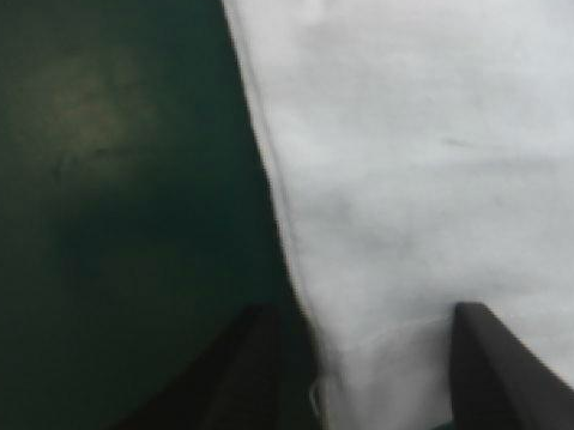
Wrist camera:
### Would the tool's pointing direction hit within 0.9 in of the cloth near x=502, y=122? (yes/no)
no

